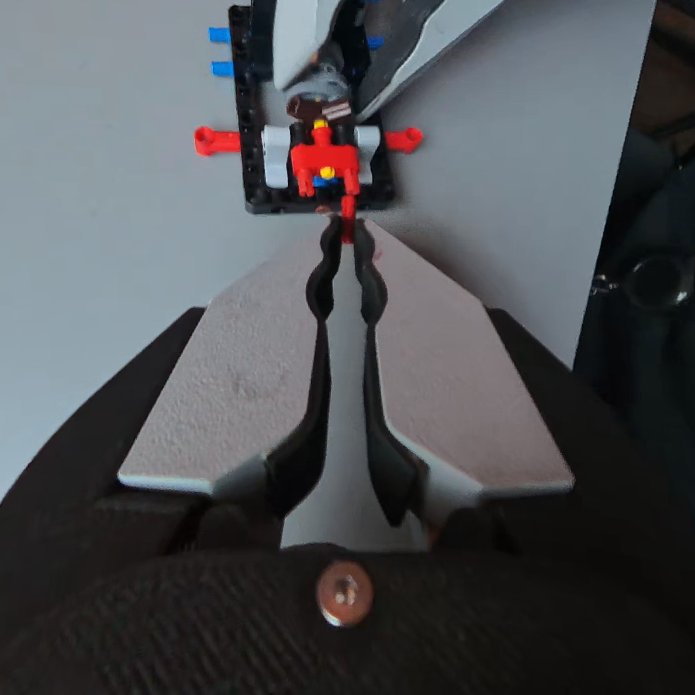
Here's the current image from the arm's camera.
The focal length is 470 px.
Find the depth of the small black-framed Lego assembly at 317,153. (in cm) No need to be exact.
approximately 15 cm
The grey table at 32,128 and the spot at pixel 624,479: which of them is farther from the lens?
the grey table at 32,128
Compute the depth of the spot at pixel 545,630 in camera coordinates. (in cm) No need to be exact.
approximately 5 cm
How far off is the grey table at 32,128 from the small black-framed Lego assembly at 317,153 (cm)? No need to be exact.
approximately 10 cm
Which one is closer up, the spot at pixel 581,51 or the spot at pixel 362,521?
the spot at pixel 362,521
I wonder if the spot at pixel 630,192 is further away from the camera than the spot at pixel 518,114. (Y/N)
Y
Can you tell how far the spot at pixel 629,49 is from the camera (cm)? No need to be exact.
approximately 22 cm
